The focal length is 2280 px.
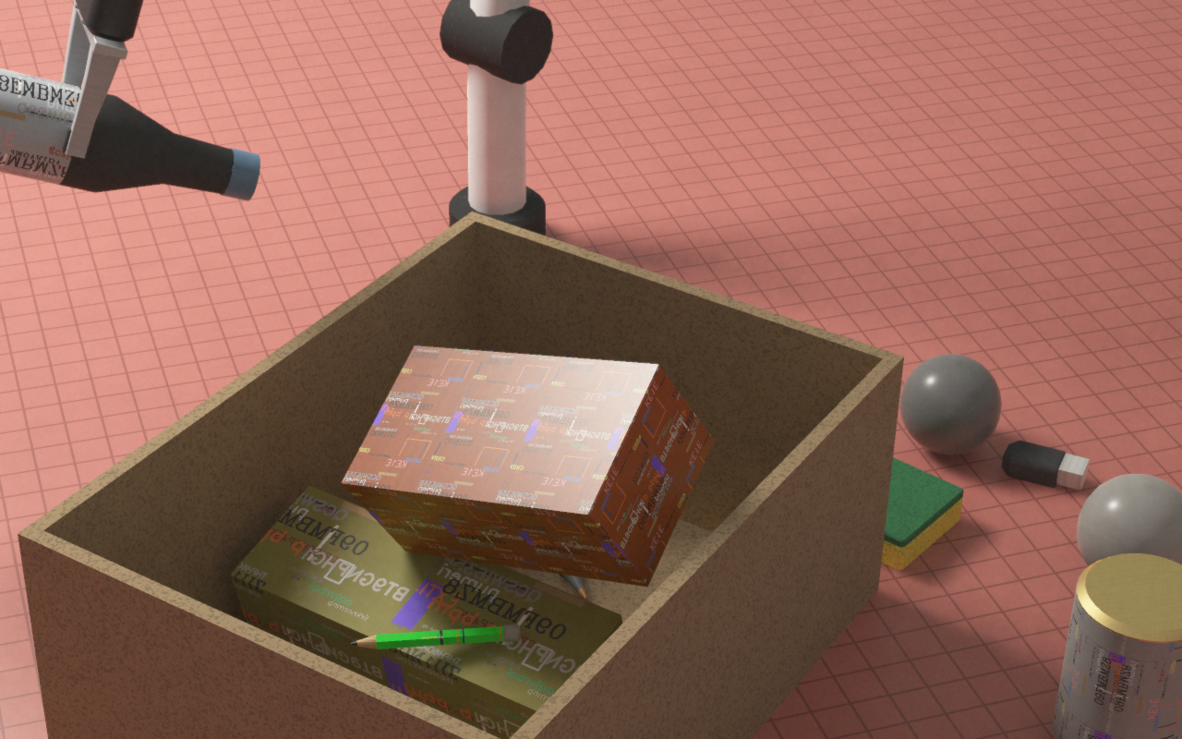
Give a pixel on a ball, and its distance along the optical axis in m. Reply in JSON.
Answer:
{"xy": [1131, 519], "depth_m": 1.357}

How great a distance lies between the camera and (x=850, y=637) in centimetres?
135.7

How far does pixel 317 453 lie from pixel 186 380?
25.8 centimetres

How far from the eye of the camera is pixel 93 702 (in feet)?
3.882

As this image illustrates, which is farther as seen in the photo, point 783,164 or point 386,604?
point 783,164

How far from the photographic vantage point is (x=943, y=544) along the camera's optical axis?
1435 millimetres

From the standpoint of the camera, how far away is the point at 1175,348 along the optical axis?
1.632 m

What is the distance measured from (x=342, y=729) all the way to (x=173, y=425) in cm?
23.5

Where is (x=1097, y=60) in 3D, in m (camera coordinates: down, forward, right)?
(-0.275, 2.031, 0.450)

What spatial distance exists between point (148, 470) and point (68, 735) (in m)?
0.147

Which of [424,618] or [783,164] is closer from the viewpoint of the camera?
[424,618]

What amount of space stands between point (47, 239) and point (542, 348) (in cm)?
48.6

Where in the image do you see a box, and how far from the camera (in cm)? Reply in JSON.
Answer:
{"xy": [532, 462], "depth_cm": 116.9}

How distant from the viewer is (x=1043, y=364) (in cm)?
161.2

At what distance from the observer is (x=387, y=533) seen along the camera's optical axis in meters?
1.284

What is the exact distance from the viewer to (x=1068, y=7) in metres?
2.125

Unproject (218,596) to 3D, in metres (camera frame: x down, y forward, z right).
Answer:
(0.130, 1.307, -0.213)

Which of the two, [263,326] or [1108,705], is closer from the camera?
[1108,705]

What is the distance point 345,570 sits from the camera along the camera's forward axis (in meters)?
1.268
